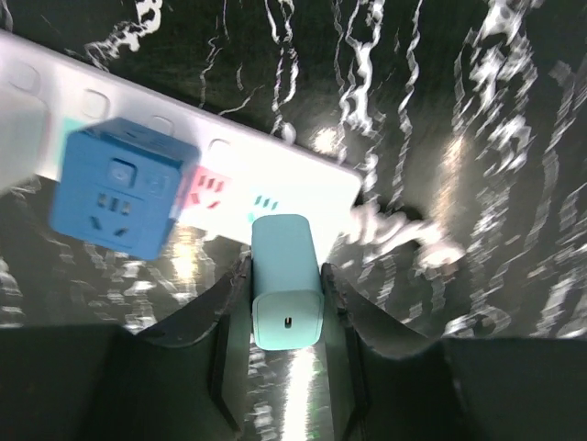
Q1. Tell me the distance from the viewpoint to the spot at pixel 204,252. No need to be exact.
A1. Approximately 30 cm.

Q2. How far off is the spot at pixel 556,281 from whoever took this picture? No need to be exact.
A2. Roughly 35 cm from the viewpoint.

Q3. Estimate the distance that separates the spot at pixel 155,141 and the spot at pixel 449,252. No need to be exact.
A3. Somewhere around 25 cm.

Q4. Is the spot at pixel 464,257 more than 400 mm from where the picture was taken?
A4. No.

